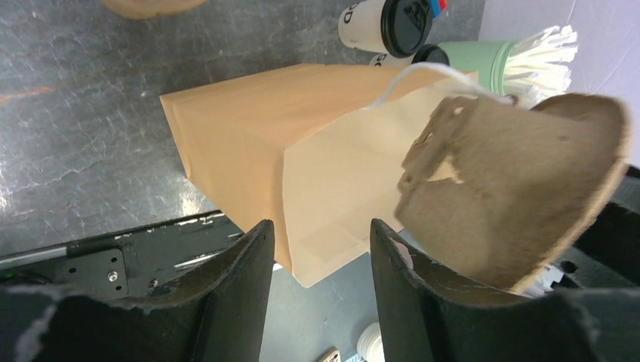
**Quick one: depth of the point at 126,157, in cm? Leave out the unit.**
37.5

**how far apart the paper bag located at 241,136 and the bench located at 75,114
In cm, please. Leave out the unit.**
22.5

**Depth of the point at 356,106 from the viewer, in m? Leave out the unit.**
0.236

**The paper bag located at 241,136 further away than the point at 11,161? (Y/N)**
N.

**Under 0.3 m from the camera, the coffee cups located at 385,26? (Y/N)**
N.

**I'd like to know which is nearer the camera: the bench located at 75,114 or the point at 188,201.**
bench located at 75,114

